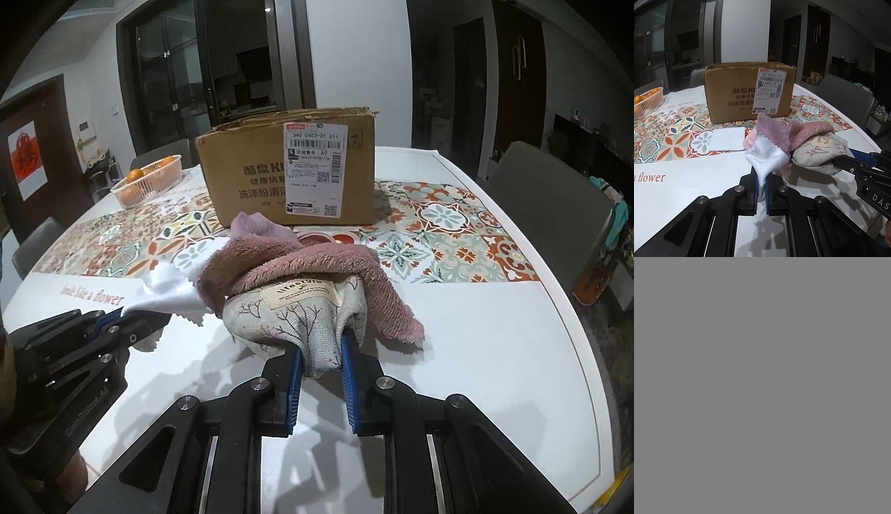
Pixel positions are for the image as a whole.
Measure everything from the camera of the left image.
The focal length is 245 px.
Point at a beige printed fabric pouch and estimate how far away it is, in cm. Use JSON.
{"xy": [301, 317], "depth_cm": 11.6}
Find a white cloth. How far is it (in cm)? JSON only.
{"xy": [166, 288], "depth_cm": 13.2}
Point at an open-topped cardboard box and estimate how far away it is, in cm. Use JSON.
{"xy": [289, 170], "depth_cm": 28.1}
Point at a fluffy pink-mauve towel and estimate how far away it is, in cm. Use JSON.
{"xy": [301, 257], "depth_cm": 13.6}
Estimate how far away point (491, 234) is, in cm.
29.7
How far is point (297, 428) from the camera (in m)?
0.148
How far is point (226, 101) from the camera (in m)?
2.973
